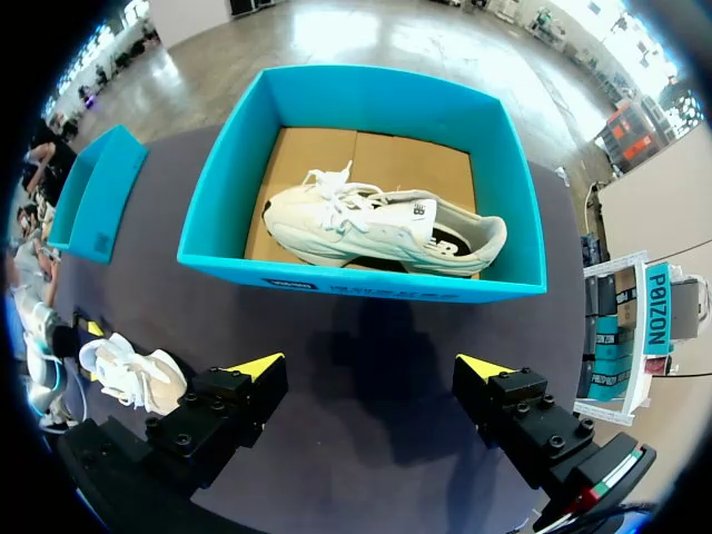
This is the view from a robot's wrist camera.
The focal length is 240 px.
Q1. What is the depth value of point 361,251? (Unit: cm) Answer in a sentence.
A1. The estimated depth of point 361,251 from the camera is 24.4 centimeters.

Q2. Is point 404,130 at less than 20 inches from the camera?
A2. Yes.

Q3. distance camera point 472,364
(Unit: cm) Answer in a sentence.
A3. The estimated depth of point 472,364 from the camera is 10.2 centimeters.

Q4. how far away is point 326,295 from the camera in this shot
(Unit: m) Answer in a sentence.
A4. The camera sees point 326,295 at a depth of 0.312 meters.

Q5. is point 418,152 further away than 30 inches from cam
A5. No.

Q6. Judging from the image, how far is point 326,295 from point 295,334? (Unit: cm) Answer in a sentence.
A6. Measured in 3D, the distance from point 326,295 to point 295,334 is 6.9 centimeters.

